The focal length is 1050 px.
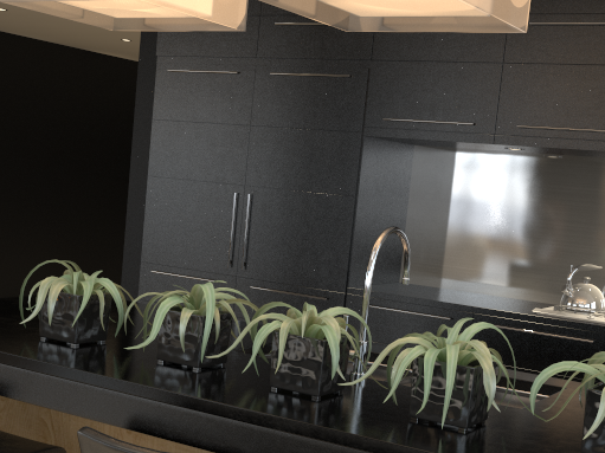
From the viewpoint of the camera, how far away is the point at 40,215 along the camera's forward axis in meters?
10.7

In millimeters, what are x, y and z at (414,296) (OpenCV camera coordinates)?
(591, 372, 5569)

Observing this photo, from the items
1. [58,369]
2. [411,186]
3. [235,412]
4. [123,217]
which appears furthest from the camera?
[123,217]

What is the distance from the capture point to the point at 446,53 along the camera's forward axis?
544 centimetres

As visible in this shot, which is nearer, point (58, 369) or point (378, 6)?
point (58, 369)

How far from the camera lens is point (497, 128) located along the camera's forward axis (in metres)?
5.30

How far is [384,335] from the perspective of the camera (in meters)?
5.59

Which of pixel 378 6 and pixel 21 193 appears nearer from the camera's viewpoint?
pixel 378 6

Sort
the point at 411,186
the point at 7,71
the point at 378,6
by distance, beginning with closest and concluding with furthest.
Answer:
the point at 378,6, the point at 411,186, the point at 7,71

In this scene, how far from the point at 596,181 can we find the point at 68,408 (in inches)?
153

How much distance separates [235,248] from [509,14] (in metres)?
3.46

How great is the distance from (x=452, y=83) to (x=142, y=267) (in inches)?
86.9

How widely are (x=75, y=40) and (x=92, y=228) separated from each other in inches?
85.3

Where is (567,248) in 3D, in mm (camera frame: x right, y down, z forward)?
(1439, 128, 5823)

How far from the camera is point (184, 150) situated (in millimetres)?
6225

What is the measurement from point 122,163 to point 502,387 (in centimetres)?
911

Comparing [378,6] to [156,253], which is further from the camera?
[156,253]

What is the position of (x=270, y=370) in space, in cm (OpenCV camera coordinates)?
(-8, 36, 260)

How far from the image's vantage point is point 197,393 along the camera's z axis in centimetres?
246

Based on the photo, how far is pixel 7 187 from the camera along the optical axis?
10.2 meters

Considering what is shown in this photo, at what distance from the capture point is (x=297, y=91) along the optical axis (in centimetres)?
585

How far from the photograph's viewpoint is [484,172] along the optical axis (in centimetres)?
605

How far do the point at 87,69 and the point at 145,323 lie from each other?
868 centimetres
